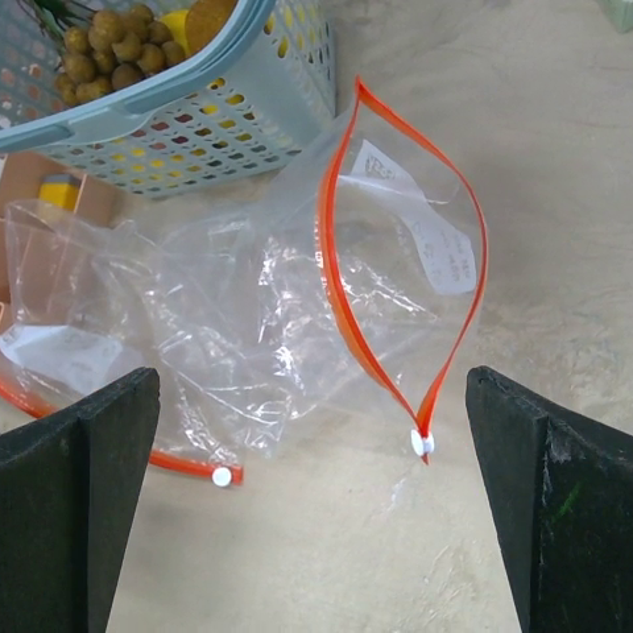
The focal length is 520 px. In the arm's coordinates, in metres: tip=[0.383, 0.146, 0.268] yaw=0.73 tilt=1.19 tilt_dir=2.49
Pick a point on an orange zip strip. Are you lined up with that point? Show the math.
Orange zip strip: pixel (30, 402)
Going straight down, the gripper lands at: (467, 423)
Offset right in the picture ≈ -0.329 m
Offset up in the picture ≈ 0.022 m
Picture right, in the arm's axes = (cos(yaw), sin(yaw)) = (cos(0.73), sin(0.73)) = (0.745, 0.667)
Picture up, in the arm's axes = (-sin(yaw), cos(yaw)) = (-0.667, 0.745)
Move = offset right · picture right + offset up · picture up = -0.329 · (0.745, 0.667) + 0.022 · (-0.667, 0.745) = (-0.260, -0.203) m
Goal = tip + move = (0.383, 0.146) + (-0.260, -0.203) = (0.123, -0.057) m
Length of the move = √((-0.260)² + (-0.203)²) = 0.330 m
Lined up (within 0.02 m)? 0.330 ≥ 0.02, so no
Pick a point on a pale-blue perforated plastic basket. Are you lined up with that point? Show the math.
Pale-blue perforated plastic basket: pixel (235, 111)
Going straight down, the gripper lands at: (467, 423)
Offset right in the picture ≈ -0.124 m
Offset up in the picture ≈ 0.217 m
Picture right, in the arm's axes = (cos(yaw), sin(yaw)) = (cos(0.73), sin(0.73)) = (0.745, 0.667)
Picture up, in the arm's axes = (-sin(yaw), cos(yaw)) = (-0.667, 0.745)
Move = offset right · picture right + offset up · picture up = -0.124 · (0.745, 0.667) + 0.217 · (-0.667, 0.745) = (-0.237, 0.079) m
Goal = tip + move = (0.383, 0.146) + (-0.237, 0.079) = (0.146, 0.225) m
Length of the move = √((-0.237)² + 0.079²) = 0.250 m
Lined up (within 0.02 m)? 0.250 ≥ 0.02, so no
